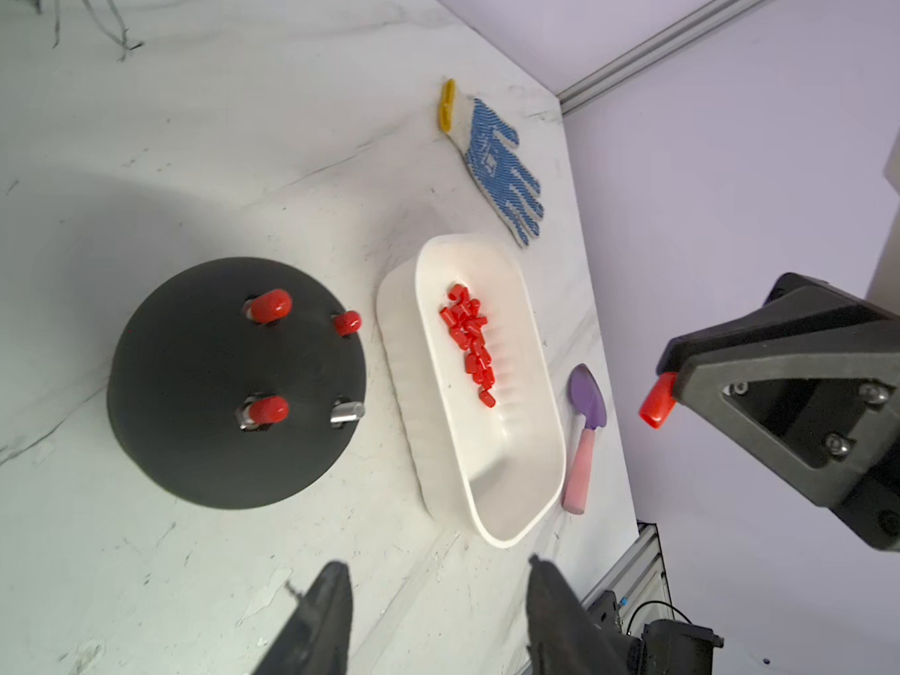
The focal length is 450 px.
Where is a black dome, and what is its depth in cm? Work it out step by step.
Location: (190, 389)
Edge pixels: (137, 309), (338, 457)
Size in the image = sqrt((338 - 137)**2 + (457 - 309)**2) = 250 px
Actual size ~ 10.8 cm
Depth = focal length * actual size / size in the image = 450 * 10.8 / 250 = 19.4 cm
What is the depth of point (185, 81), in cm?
30.2
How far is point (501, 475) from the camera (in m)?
0.465
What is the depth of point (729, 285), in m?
0.692
